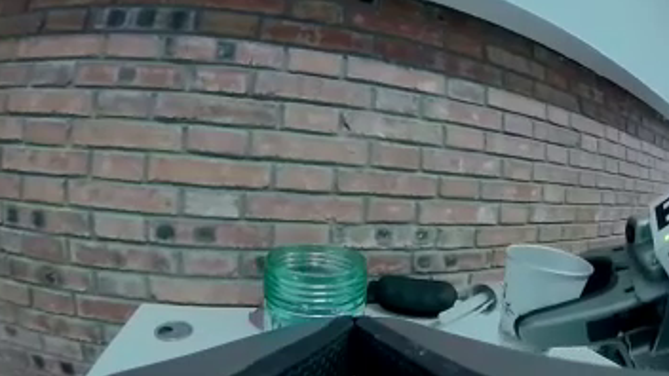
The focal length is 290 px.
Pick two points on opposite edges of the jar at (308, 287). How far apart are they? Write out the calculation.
True size ≈ 5.8 cm
Opposite edges: (263, 287), (365, 287)
Size in pixels = 365 - 263 = 102 px
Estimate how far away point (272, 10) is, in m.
0.52
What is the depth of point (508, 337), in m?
0.21
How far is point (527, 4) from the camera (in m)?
0.53
